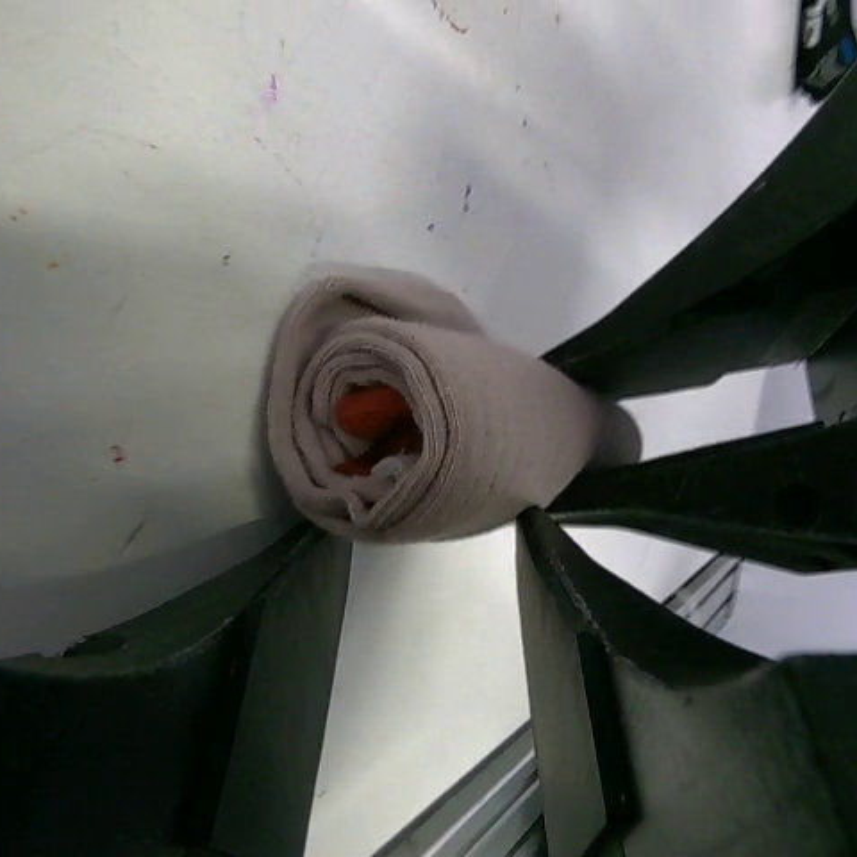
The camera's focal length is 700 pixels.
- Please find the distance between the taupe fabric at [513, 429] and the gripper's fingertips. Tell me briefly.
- The taupe fabric at [513, 429] lies roughly 3.6 cm from the fingertips.
